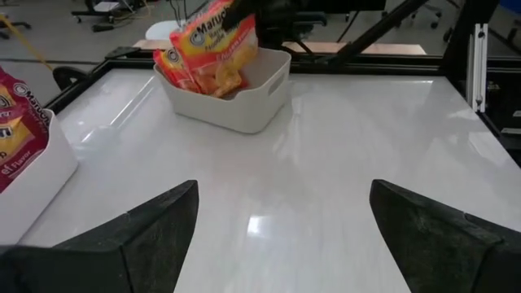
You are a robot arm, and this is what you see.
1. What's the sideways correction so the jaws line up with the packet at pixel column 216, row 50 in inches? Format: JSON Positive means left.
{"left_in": 3.0}
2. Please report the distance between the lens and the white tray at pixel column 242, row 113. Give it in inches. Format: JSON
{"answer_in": 15.0}
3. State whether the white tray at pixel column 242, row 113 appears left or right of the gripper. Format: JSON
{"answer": "left"}
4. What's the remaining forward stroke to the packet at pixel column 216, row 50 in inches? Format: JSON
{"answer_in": 11.8}
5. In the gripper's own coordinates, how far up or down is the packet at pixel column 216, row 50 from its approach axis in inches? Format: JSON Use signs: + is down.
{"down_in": -2.4}
